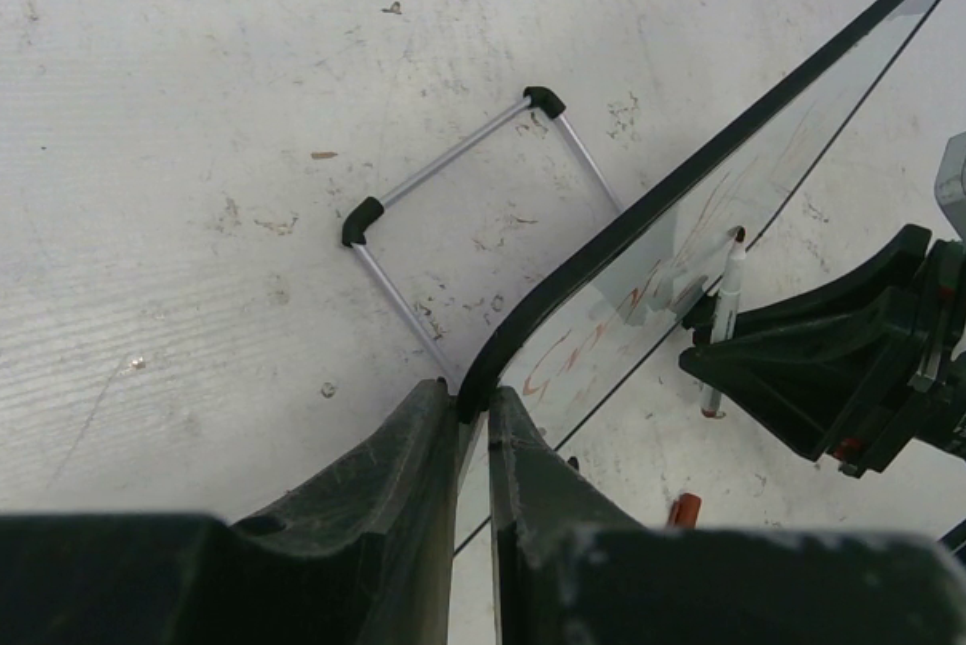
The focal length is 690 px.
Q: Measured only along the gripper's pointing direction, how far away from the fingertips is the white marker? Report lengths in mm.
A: 151 mm
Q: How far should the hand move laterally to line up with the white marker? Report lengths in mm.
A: 121 mm to the right
